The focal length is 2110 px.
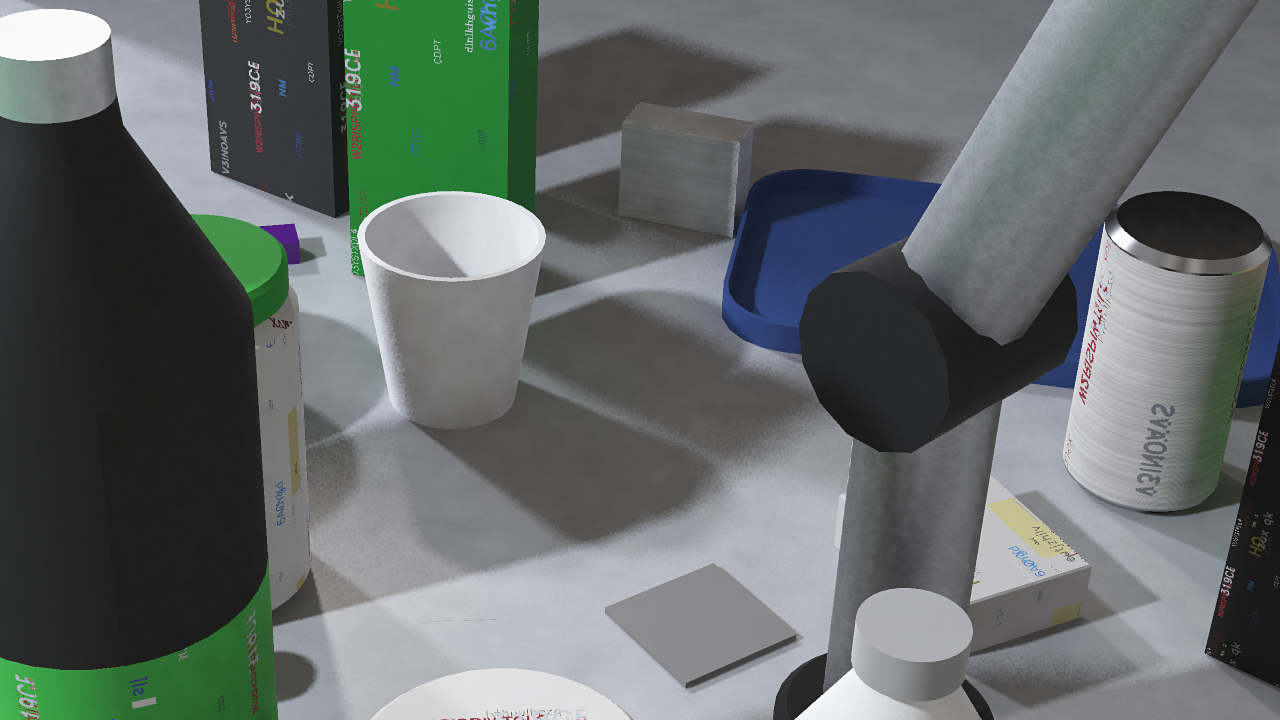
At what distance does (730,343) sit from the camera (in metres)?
0.989

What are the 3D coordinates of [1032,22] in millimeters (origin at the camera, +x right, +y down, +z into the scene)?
(248, -213, 1335)

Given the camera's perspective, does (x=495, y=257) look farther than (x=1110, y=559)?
Yes

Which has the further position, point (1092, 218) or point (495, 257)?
point (495, 257)

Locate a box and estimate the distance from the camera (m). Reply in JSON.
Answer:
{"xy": [685, 169], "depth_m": 1.064}

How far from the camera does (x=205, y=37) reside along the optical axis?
42.14 inches

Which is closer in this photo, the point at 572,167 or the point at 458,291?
the point at 458,291

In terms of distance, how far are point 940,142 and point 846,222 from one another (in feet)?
0.400

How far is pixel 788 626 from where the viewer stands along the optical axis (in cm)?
81.3

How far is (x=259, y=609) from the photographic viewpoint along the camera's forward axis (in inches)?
22.61

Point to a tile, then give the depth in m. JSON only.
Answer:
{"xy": [700, 625], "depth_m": 0.807}

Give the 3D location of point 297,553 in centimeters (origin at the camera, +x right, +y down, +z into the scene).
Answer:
(-13.0, 7.3, 80.1)

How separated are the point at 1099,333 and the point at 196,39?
0.625 m

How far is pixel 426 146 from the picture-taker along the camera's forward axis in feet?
3.206

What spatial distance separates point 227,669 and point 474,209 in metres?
0.397

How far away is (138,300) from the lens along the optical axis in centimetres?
50.5

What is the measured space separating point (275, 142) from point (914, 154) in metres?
0.349

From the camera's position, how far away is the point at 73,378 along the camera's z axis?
50.0 cm

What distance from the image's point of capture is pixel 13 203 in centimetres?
49.6
